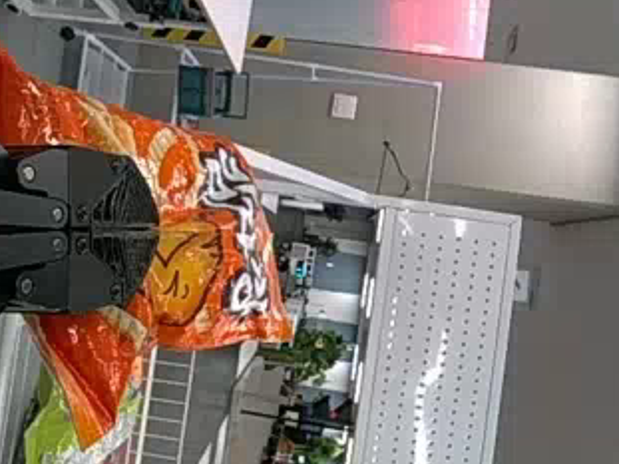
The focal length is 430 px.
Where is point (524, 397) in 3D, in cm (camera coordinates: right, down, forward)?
(148.1, 114.1, 298.5)

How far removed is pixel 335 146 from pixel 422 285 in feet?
5.731

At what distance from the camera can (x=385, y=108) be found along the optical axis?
225.1 cm

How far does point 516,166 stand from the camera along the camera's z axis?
2.208m

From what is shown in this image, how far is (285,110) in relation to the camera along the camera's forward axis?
228.9 cm

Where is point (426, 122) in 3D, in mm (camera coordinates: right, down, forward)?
(607, -568, 2238)

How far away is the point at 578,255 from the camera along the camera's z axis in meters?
2.607

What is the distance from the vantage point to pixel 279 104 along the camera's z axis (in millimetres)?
2291

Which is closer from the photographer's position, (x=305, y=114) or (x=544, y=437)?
(x=305, y=114)

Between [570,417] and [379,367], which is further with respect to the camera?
[570,417]

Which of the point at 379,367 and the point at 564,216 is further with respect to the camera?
the point at 564,216

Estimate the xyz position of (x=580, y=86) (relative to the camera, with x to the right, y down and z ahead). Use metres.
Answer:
(1.385, -0.745, 2.205)

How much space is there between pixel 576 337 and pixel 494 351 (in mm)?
2344

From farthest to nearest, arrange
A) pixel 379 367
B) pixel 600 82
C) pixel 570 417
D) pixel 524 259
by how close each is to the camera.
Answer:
pixel 524 259, pixel 570 417, pixel 600 82, pixel 379 367

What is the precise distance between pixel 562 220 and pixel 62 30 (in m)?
2.840

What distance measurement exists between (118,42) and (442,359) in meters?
2.170

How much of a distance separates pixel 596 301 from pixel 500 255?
2223 mm

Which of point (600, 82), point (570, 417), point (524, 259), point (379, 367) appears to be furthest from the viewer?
point (524, 259)

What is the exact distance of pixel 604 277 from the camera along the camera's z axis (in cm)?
233.8

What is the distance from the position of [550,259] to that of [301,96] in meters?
1.987

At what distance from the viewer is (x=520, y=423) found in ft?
9.839

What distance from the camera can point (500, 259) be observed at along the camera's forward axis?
60.6 centimetres

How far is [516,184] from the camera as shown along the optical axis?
220.5 cm
